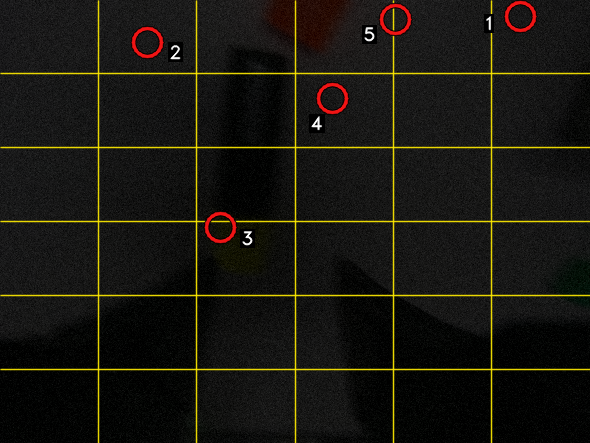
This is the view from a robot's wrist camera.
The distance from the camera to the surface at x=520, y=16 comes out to 0.16 meters.
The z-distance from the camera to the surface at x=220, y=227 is 0.18 meters.
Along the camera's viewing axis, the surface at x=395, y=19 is 0.15 meters out.
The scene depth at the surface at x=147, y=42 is 0.15 meters.
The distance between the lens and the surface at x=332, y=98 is 0.17 meters.
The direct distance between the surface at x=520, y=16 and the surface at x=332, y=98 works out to 0.09 meters.
